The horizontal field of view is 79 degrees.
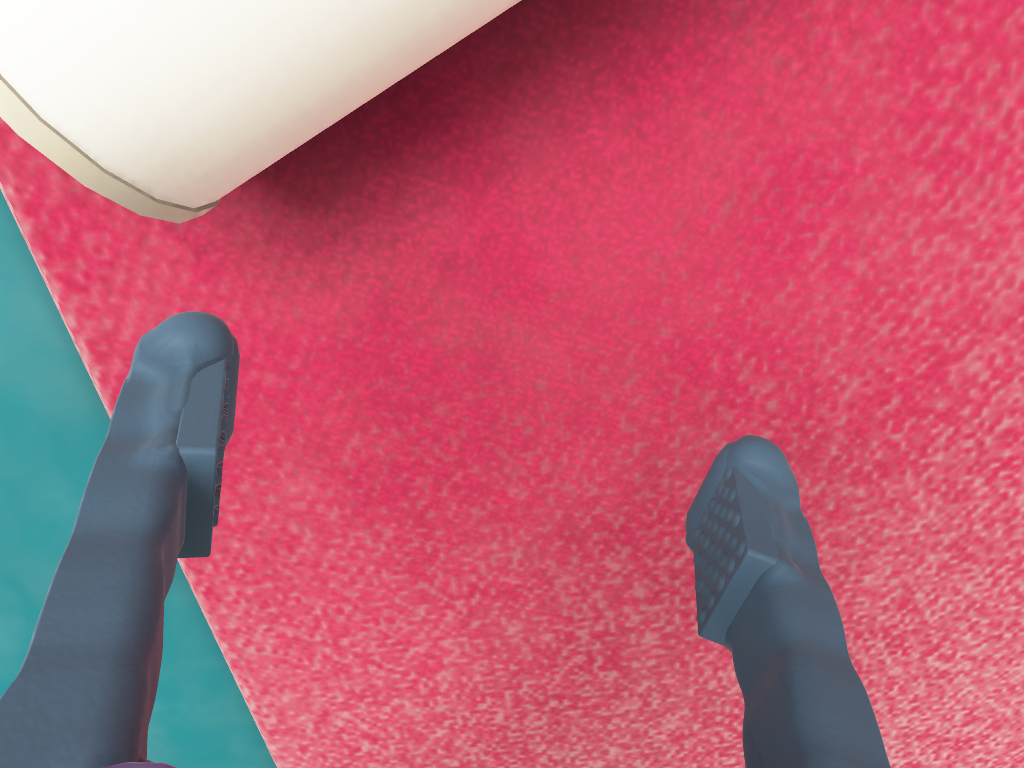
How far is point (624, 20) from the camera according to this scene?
169mm

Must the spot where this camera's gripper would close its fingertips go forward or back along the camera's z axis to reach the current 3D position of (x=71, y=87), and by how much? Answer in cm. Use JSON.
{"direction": "back", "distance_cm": 2.6}

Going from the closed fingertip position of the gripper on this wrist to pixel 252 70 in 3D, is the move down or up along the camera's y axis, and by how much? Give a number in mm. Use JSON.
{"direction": "up", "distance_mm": 69}

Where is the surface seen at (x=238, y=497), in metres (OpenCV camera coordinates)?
(-0.102, 0.043, 0.232)

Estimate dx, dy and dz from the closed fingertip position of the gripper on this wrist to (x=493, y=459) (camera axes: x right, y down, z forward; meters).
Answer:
(-0.001, 0.018, 0.095)

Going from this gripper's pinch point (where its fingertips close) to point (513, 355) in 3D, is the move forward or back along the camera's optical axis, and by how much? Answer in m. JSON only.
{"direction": "forward", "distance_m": 0.077}

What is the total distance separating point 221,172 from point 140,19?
34 mm

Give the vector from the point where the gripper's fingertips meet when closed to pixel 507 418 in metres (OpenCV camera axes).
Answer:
(0.005, 0.002, 0.088)

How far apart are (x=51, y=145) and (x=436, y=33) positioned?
0.08 metres

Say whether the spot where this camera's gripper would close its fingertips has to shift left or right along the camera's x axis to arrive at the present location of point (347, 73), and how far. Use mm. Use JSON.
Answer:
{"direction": "left", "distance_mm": 27}

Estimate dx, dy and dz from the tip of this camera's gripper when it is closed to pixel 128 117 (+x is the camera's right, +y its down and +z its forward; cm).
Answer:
(-6.5, -6.0, -2.0)

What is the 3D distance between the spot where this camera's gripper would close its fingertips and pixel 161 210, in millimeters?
85

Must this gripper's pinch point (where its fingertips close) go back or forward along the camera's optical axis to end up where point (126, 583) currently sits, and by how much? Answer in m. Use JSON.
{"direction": "back", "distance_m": 0.067}

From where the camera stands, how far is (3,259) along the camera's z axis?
0.21 m

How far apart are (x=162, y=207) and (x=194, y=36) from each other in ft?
0.13

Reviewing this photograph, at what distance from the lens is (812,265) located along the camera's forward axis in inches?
7.99

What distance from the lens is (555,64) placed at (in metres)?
0.17

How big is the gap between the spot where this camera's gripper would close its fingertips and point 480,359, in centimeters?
7.9

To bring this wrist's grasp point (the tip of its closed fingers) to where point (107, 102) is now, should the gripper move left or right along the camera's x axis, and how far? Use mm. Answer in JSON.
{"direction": "left", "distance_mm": 67}

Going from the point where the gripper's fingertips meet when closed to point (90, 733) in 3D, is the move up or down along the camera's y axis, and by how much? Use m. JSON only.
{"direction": "down", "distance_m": 0.020}
